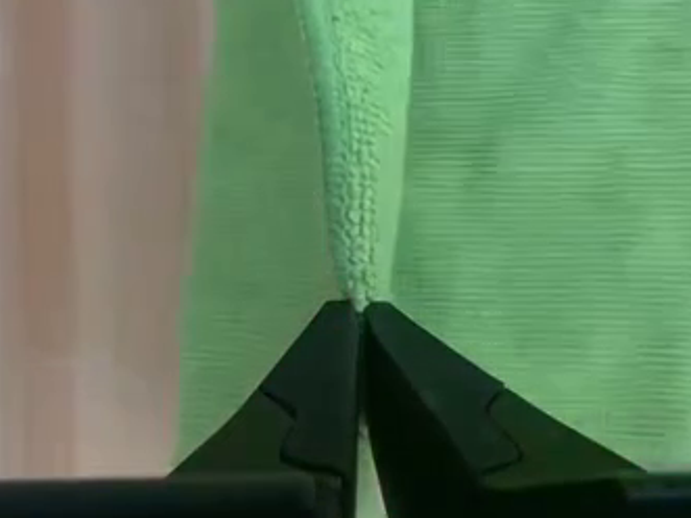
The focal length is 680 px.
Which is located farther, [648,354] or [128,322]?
[128,322]

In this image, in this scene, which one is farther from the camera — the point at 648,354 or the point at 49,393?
the point at 49,393

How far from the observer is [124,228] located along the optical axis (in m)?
0.21

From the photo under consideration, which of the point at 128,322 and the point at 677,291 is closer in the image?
the point at 677,291

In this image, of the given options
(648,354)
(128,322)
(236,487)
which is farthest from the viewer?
(128,322)

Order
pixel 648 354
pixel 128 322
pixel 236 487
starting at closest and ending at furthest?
pixel 236 487 → pixel 648 354 → pixel 128 322

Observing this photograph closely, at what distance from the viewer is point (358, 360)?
0.09 metres

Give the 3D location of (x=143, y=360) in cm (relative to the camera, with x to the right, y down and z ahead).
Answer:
(-6.1, 3.0, 20.2)

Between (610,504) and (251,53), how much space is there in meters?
0.19

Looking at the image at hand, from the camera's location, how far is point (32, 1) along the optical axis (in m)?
0.22

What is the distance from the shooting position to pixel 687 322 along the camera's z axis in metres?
0.18

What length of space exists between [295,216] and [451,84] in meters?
0.06

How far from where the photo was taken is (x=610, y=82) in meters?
0.19

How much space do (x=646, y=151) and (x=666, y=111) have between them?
0.01 metres

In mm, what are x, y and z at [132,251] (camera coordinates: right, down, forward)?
(-65, -2, 206)

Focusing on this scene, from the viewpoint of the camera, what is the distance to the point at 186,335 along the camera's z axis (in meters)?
0.20

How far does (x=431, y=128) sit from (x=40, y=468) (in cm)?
15.4

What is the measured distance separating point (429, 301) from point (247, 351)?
0.175 ft

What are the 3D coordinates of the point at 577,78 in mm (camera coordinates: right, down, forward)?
(65, -51, 192)

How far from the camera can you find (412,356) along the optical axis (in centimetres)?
8.7

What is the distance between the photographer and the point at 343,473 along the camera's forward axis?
6.1 cm

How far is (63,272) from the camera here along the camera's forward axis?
20.8 centimetres

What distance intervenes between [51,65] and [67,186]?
42mm
